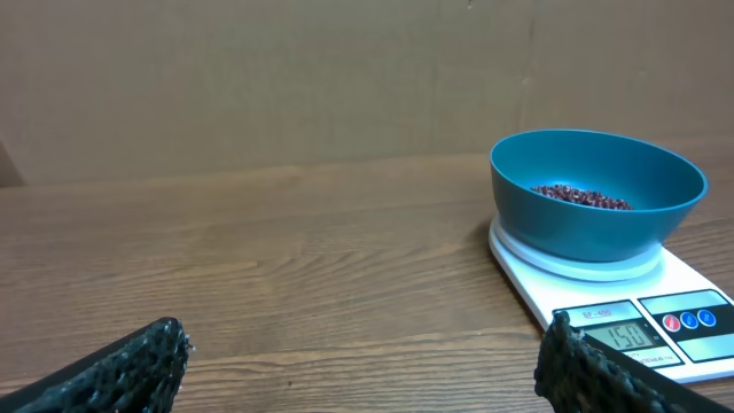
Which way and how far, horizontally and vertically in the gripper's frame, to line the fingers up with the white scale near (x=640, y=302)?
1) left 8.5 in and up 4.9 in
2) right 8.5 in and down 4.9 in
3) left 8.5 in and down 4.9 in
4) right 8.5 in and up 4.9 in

2) right 8.5 in and down 4.9 in

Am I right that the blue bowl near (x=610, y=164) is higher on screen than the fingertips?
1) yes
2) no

1) yes

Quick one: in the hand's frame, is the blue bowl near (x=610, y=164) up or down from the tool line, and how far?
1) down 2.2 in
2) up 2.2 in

1) down 2.2 in

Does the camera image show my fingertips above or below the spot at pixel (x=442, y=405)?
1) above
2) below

1) above

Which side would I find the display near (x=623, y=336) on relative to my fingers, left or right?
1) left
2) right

2) right

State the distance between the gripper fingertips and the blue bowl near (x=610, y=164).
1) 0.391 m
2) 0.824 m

1) 0.391 m

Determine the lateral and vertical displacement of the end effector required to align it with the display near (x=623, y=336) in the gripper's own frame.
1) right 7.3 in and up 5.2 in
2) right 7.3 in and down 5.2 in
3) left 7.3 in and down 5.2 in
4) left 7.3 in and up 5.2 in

2) right 7.3 in and down 5.2 in

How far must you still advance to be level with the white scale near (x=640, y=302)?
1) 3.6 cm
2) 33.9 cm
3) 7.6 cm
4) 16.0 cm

4) 16.0 cm

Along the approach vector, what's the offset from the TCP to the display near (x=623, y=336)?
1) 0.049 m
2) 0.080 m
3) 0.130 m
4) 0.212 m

3) 0.130 m

